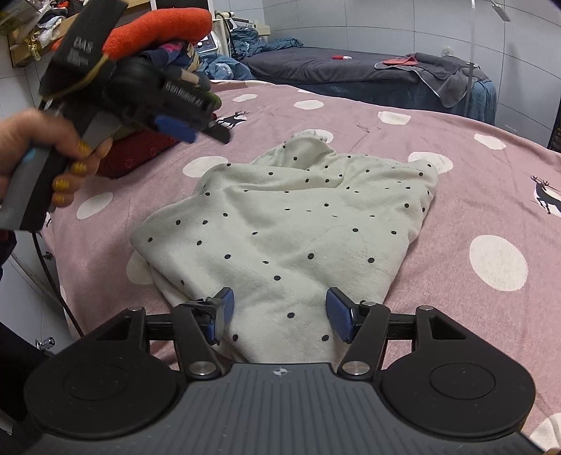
dist the grey towel at (445,77) to the orange fleece roll at (164,27): 88.0 centimetres
the pale dotted garment at (288,228)–the point at (383,86) distance: 94.7 centimetres
camera range to the grey towel at (445,77): 66.9 centimetres
range to the pale dotted garment at (288,228): 18.2 centimetres
depth at the point at (329,76): 105.0 centimetres
the orange fleece roll at (164,27) depth (from camera): 29.5 centimetres
the point at (333,347) distance from lens: 12.2 centimetres
the point at (461,128) observed depth: 40.1 centimetres
